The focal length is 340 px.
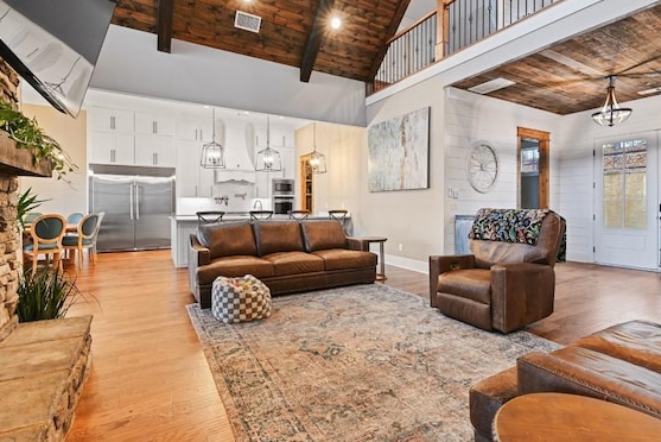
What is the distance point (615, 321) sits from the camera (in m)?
3.13

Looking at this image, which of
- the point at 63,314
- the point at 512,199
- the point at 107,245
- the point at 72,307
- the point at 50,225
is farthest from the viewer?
the point at 107,245

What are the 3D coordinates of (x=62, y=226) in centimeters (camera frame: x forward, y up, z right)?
(496, -7, -381)

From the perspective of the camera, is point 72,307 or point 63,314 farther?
point 72,307

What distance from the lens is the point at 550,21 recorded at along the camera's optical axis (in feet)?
11.8

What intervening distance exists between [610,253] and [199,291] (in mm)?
6732

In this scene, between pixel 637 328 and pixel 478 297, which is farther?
pixel 478 297

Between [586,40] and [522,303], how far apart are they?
9.75 ft

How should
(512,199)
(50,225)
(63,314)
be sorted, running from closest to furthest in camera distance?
(63,314) → (50,225) → (512,199)

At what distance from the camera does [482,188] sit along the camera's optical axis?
17.9 ft

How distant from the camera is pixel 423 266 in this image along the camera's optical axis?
5460mm

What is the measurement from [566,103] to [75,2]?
6.76 meters

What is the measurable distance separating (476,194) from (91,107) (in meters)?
7.79

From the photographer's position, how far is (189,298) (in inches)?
156

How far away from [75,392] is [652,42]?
5.83 metres

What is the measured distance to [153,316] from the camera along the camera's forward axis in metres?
3.37

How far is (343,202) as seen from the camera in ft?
25.3

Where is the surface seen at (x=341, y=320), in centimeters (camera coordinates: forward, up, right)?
(319, -91, 10)

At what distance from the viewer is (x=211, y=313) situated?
11.2ft

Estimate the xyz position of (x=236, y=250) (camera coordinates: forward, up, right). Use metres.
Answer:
(4.19, -0.35, -1.13)

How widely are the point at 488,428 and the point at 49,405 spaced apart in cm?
166

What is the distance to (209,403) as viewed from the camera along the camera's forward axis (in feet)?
6.33

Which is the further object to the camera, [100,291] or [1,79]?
[100,291]
